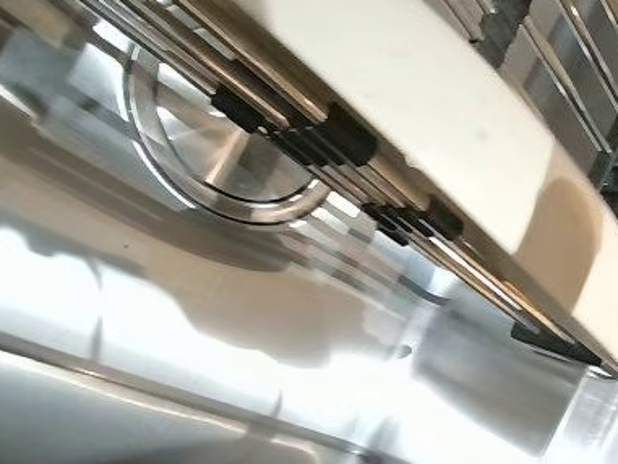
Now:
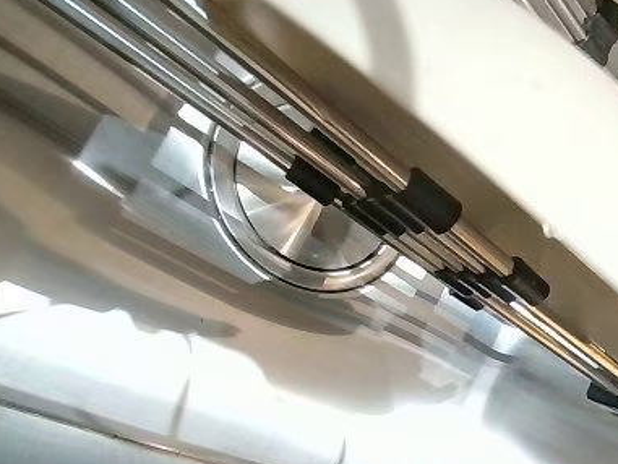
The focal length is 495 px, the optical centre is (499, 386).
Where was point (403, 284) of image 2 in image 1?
[335, 221]
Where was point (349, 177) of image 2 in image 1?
[272, 107]
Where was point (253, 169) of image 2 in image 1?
[175, 92]
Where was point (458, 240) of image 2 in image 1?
[376, 174]
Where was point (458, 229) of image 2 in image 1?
[375, 163]
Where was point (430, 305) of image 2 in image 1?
[363, 244]
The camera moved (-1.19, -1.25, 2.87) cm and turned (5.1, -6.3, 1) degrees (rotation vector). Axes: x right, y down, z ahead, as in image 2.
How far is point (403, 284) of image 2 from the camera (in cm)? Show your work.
In image 1: (335, 221)
Lens distortion: small
Corrected for the turn = (335, 221) rotated by (-5.1, 6.3, -1) degrees = (394, 275)
Parallax in x = 394 − 403 = -9 px, too small to triangulate
Estimated depth ≈ 37.5 cm
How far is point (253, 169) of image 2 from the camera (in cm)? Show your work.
In image 1: (175, 92)
Lens distortion: small
Corrected for the turn = (175, 92) rotated by (-5.1, 6.3, -1) degrees = (256, 169)
Parallax in x = 256 − 253 = 3 px, too small to triangulate
Estimated depth ≈ 31.0 cm
